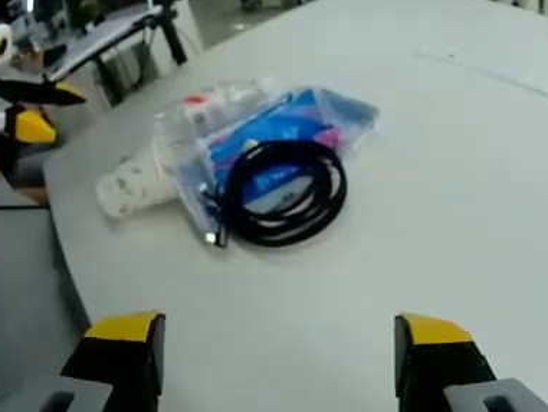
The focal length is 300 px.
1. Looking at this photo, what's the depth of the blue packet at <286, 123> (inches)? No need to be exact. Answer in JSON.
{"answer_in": 12}
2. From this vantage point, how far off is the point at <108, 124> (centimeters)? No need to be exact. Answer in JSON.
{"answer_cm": 49}
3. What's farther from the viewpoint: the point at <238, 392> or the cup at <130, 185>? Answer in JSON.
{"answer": "cup at <130, 185>"}
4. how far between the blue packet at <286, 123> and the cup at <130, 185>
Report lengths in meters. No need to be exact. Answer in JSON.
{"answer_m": 0.17}
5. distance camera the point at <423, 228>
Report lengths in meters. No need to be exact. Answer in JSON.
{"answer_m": 0.22}
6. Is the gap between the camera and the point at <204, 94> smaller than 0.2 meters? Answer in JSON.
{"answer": false}
